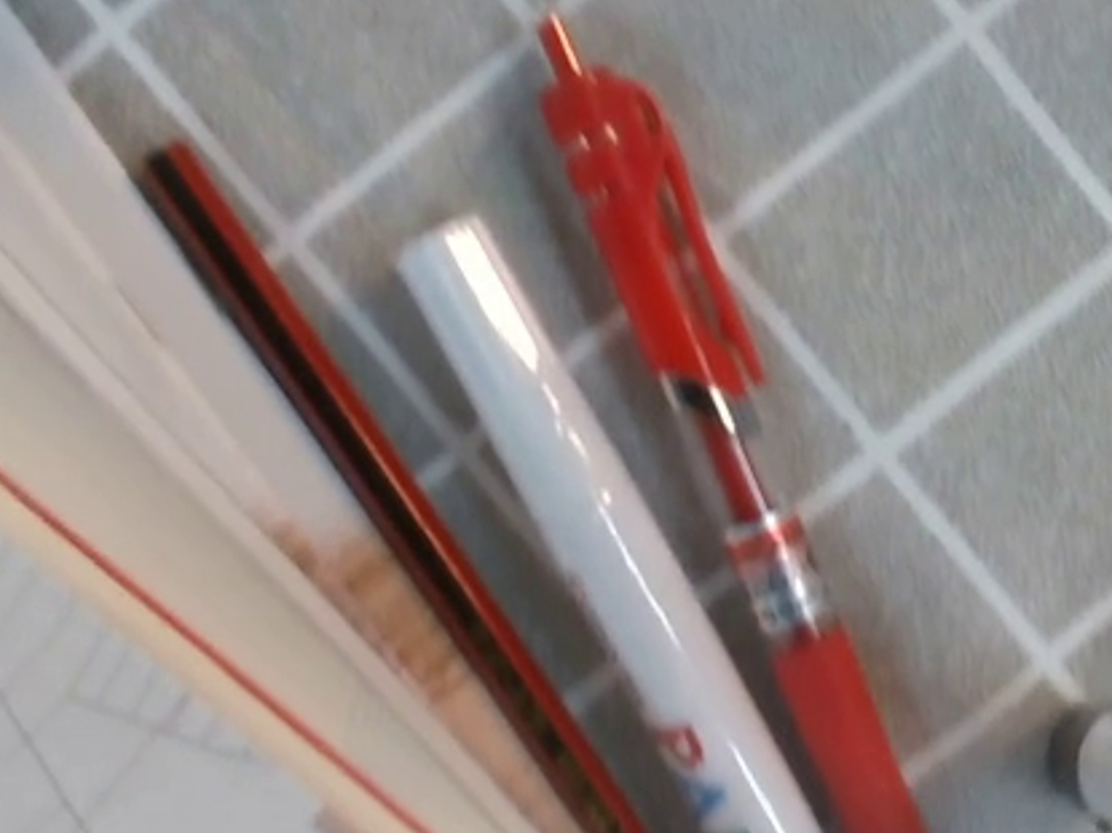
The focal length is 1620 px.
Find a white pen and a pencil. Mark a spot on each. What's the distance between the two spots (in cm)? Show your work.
White pen: at (588, 478), depth: about 22.5 cm
Pencil: at (322, 384), depth: about 23.3 cm
Offset in the image plane: about 4.1 cm
Depth offset = 23.3 - 22.5 = 0.8 cm
Total distance = sqrt(offset in the image plane^2 + depth offset^2) = sqrt(4.1^2 + 0.8^2) = 4.2 cm
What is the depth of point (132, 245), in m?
0.23
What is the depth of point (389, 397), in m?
0.24
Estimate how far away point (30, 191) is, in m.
0.23
